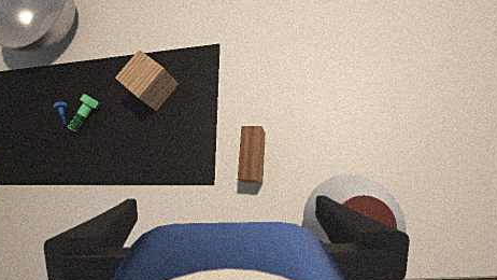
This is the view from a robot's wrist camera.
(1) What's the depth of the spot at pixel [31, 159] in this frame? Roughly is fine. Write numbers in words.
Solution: forty-five centimetres
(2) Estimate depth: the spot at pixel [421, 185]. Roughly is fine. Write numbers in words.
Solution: thirty-four centimetres
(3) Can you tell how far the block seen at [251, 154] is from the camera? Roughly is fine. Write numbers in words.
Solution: thirty-five centimetres
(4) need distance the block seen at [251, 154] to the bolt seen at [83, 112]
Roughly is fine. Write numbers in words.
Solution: twenty-seven centimetres
